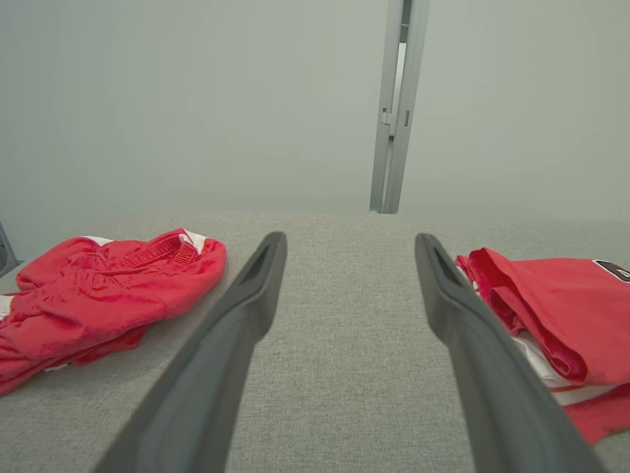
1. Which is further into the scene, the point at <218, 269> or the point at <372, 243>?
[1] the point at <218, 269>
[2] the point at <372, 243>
[2]
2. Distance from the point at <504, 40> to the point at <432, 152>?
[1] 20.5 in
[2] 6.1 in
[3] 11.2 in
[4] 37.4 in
[3]
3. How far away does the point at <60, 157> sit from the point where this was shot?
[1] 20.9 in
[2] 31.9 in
[2]
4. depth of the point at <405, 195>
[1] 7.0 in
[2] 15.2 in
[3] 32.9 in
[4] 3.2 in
[3]
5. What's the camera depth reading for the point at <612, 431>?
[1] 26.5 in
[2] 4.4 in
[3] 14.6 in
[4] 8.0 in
[4]
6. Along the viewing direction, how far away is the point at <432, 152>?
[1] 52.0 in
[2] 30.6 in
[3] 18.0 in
[2]
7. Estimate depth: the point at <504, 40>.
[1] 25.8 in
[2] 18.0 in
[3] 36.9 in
[1]
